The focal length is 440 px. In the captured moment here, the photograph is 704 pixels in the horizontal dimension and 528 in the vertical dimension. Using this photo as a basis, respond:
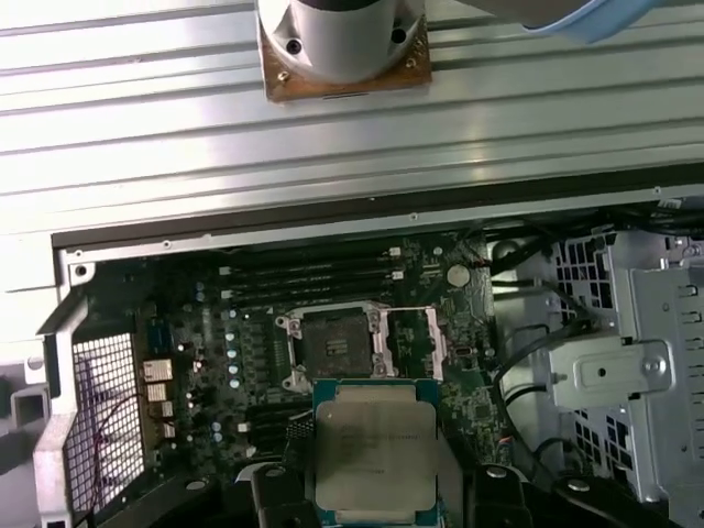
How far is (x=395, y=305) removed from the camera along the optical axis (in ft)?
1.275

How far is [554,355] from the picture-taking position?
30.7 cm

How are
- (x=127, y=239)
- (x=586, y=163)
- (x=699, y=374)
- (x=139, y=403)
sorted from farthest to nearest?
1. (x=586, y=163)
2. (x=139, y=403)
3. (x=699, y=374)
4. (x=127, y=239)

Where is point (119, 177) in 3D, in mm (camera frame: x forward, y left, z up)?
(415, 221, 87)

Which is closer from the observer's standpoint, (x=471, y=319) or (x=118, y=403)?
(x=118, y=403)

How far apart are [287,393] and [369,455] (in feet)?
0.808

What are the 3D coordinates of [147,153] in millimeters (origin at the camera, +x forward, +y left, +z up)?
(416, 194, 110)

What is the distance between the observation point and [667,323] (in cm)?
30.7

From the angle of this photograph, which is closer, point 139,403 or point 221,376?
point 139,403

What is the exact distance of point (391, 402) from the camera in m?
0.153

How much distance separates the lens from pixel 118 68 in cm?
42.0

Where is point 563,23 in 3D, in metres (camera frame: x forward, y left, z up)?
(0.240, -0.119, 0.136)

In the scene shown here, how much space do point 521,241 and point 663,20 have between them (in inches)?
10.35

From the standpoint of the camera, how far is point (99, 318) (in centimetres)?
28.3

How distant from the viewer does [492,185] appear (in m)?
0.241

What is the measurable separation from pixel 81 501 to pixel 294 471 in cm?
21.7

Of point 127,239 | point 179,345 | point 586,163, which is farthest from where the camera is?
point 586,163

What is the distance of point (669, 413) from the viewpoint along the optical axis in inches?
12.01

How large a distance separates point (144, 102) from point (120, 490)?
33.9 cm

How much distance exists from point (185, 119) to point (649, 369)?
44.2cm

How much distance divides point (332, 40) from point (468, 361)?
295mm

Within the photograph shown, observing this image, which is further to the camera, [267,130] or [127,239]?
[267,130]

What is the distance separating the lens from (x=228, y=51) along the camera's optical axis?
1.380ft
